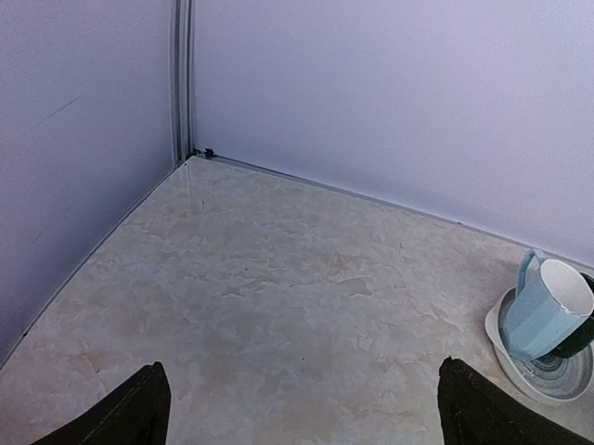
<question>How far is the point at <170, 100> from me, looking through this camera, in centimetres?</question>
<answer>Along the camera's viewing axis, the point at <170, 100> is 52.7 cm out.</answer>
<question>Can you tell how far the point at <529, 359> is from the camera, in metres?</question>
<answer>The camera sees the point at <529, 359> at a depth of 0.297 m.</answer>
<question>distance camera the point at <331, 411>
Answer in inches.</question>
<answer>Measured from the camera, the point at <331, 411> is 10.7 in away.</answer>
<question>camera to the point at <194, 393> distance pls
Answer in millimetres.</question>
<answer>From the lens, the point at <194, 393> is about 266 mm away.</answer>
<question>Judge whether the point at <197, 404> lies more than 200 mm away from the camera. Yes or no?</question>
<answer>yes</answer>
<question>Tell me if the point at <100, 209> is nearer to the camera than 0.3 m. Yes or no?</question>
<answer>no</answer>
